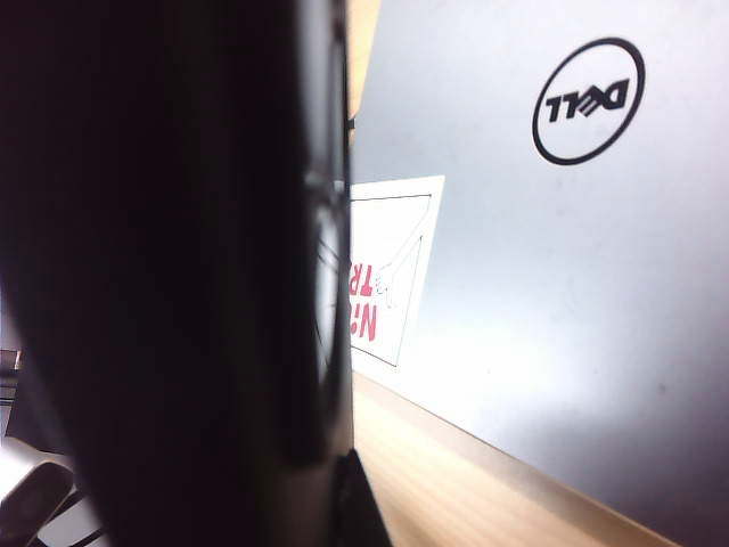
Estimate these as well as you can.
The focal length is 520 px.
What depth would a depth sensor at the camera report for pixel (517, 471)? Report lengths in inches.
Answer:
7.3in.
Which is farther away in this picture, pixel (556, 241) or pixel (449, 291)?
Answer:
Pixel (449, 291).
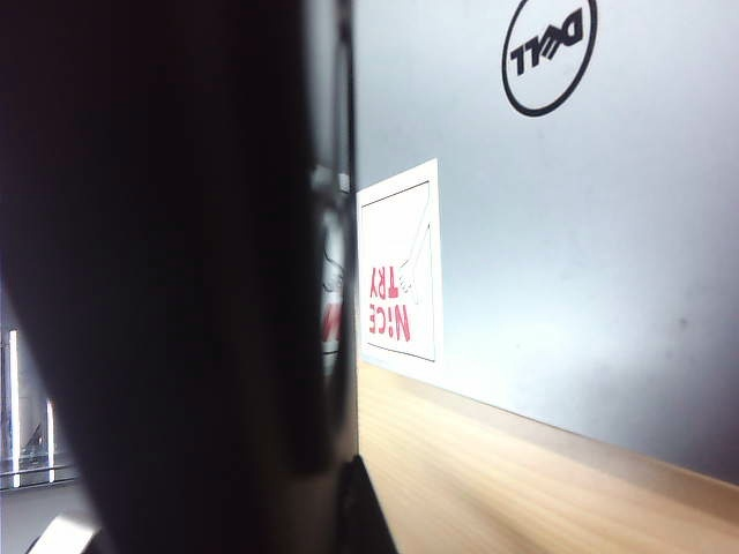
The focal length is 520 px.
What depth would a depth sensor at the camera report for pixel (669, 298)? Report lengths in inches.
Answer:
4.8in.
